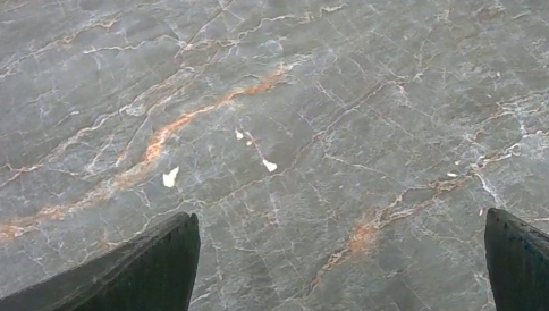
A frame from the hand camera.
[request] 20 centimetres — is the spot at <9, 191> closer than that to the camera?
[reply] No.
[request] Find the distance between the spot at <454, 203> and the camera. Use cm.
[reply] Close to 21.1 centimetres.
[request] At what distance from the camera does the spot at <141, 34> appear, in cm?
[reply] I'd estimate 29.6 centimetres.
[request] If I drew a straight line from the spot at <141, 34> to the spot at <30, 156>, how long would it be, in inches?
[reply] Close to 3.5 inches.
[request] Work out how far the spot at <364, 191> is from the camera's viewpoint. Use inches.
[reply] 8.7 inches, roughly.
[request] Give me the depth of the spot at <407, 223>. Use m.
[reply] 0.210 metres.
